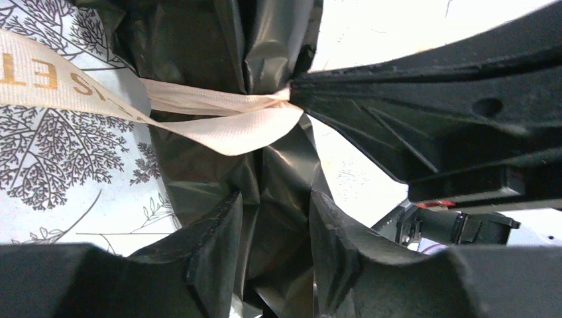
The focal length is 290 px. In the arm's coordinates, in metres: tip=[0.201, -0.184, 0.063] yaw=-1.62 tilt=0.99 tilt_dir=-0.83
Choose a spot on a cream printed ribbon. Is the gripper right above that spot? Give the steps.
Cream printed ribbon: pixel (44, 82)
Going straight down, the gripper lands at: (278, 197)
Error right in the image ≈ -0.081 m
Error up in the image ≈ 0.057 m
Image right, in the arm's axes = (cos(yaw), sin(yaw)) = (cos(-1.62), sin(-1.62)) = (-0.049, -0.999)
Image up, in the arm's axes = (-sin(yaw), cos(yaw)) = (0.999, -0.049)
Move = error right * image right + error up * image up = -0.081 * (-0.049, -0.999) + 0.057 * (0.999, -0.049) = (0.061, 0.078) m
New position = tip + move = (0.201, -0.184) + (0.061, 0.078) = (0.262, -0.106) m
Distance to move = sqrt(0.061^2 + 0.078^2) = 0.099 m
Lined up (within 0.02 m)? 0.099 >= 0.02, so no
